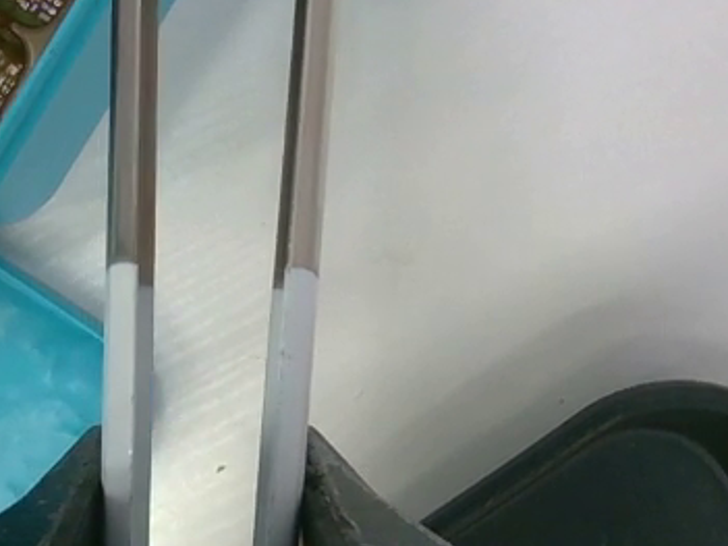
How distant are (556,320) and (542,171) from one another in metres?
0.04

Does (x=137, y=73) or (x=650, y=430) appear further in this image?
(x=650, y=430)

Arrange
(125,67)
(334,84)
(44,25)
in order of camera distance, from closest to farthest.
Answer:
(125,67)
(44,25)
(334,84)

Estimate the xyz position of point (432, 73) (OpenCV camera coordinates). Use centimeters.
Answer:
(1.5, -4.8, 23.0)

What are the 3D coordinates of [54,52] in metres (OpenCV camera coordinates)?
(-0.058, -0.041, 0.164)

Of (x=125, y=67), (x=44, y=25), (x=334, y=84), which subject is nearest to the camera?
(x=125, y=67)

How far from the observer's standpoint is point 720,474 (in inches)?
9.54

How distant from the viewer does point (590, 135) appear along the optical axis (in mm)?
236

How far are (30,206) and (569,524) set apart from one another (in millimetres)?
160

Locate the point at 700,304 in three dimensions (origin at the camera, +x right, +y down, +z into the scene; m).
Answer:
(0.082, 0.008, 0.241)

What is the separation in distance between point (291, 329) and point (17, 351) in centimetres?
13.4

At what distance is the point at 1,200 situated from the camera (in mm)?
182

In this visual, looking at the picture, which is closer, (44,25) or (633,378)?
(44,25)

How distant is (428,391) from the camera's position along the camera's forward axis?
23.5 centimetres

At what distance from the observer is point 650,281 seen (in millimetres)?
240

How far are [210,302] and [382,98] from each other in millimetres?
66

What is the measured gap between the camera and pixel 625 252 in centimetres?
23.8

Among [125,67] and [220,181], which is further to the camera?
[220,181]

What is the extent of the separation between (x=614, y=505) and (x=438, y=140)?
10.4 cm

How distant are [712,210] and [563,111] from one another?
0.04 m

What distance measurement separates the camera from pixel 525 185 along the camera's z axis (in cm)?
23.4

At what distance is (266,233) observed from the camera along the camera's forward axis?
227mm

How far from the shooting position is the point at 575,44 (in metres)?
0.23
